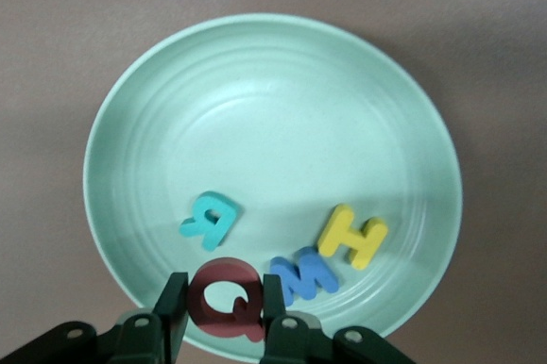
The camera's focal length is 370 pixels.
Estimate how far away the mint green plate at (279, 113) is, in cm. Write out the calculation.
Physical size ~ 18.9 cm
Edge pixels: (89, 141), (461, 198)
Size in the image = sqrt((461 - 89)**2 + (198 - 141)**2) = 376 px
Distance from the camera = focal length * physical size / size in the image = 370 * 18.9 / 376 = 18.6 cm
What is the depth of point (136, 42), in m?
0.20
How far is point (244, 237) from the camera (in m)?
0.22
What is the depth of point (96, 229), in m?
0.21
